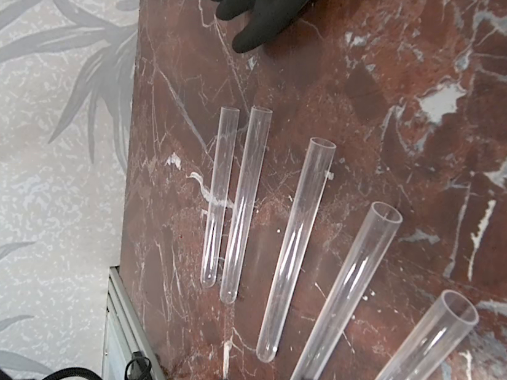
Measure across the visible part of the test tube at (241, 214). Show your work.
Actual size ≈ 15.5 cm
Edge pixels: (224, 302), (262, 107)
Apparent size = √((262 - 224)² + (302 - 107)²) = 199 px
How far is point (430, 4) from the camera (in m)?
0.185
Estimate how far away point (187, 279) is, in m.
0.427
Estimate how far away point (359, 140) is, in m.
0.222
